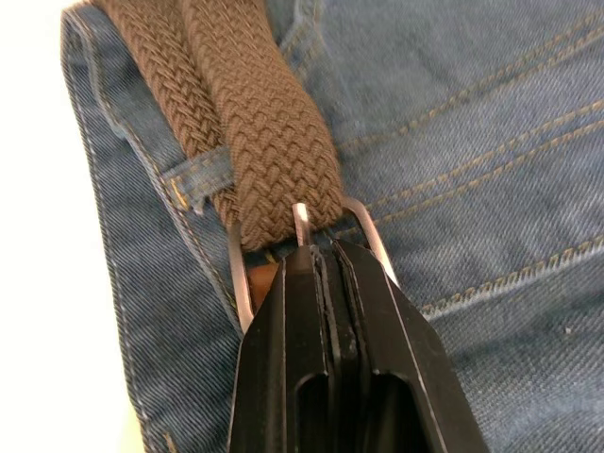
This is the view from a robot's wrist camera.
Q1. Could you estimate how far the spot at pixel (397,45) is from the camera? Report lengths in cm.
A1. 14.0 centimeters

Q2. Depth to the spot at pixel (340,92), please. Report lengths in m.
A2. 0.131 meters

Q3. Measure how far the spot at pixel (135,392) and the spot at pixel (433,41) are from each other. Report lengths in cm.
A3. 15.0 centimeters

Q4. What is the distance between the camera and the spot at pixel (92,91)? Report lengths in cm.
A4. 13.9 centimeters

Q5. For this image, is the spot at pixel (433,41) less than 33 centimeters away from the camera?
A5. yes

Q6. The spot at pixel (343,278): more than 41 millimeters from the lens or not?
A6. yes

